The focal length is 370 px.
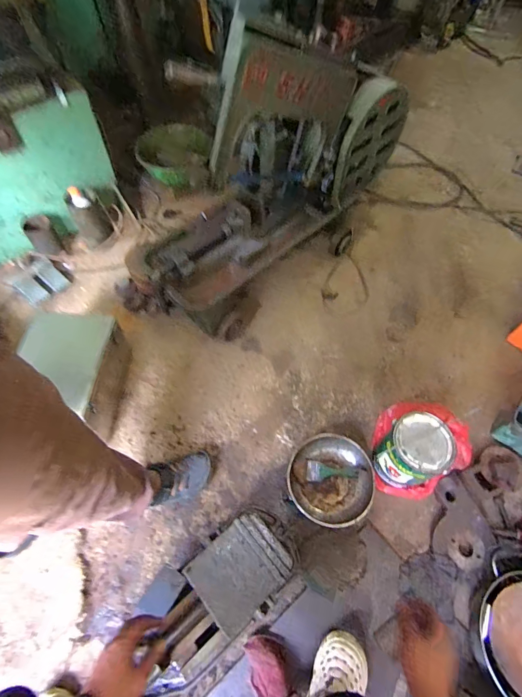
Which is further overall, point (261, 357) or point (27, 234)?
point (27, 234)

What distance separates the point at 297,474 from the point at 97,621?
0.66m

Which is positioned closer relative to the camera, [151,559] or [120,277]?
[151,559]

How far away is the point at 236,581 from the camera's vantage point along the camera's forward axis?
2.999 feet

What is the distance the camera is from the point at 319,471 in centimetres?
113.1

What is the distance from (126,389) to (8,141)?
0.97 metres

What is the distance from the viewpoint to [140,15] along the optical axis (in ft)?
5.19

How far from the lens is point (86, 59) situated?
5.548 ft

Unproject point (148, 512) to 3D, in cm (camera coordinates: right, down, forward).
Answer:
(-34.0, 49.2, 111.6)

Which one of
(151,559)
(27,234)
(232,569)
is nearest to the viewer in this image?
(232,569)

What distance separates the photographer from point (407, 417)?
1017 mm

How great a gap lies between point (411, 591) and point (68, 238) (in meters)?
1.92

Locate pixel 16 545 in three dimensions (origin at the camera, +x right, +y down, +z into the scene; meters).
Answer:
(-0.689, 0.555, 1.043)

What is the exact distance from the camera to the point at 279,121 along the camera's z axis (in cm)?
118.2

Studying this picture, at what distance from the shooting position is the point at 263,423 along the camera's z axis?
1.24 meters

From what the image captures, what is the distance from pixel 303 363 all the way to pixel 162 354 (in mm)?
528

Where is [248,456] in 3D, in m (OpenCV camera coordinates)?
(-0.039, 0.346, 1.191)

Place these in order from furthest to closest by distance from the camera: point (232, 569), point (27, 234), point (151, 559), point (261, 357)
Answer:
point (27, 234) > point (261, 357) > point (151, 559) > point (232, 569)

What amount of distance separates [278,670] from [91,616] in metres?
0.51

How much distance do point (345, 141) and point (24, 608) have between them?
164.6cm

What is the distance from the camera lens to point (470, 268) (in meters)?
1.64

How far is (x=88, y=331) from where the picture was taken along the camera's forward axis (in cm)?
152.0

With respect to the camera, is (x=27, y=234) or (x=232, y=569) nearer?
(x=232, y=569)
